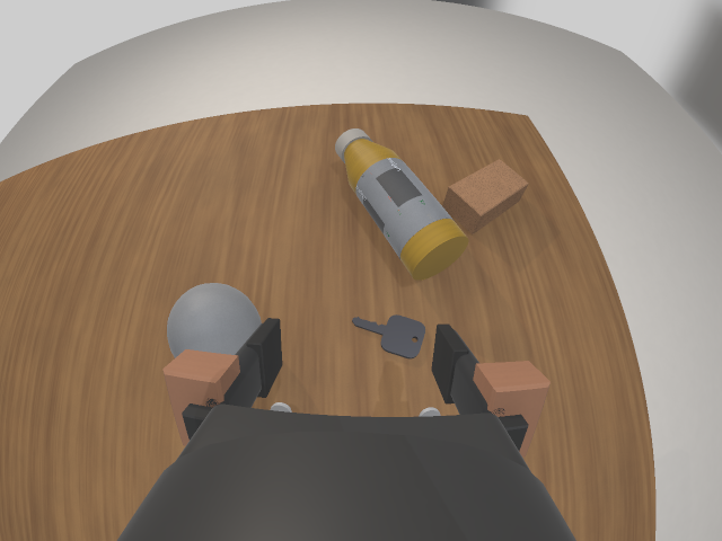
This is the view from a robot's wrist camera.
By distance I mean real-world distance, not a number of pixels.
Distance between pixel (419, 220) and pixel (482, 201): 6.8 centimetres
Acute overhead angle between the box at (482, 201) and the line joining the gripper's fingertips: 37°
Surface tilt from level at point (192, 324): 10°
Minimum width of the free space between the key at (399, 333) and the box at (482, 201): 8.6 centimetres
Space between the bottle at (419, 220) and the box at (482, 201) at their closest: 2.0 centimetres
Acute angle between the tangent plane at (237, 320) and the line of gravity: 41°
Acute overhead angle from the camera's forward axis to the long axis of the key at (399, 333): 71°
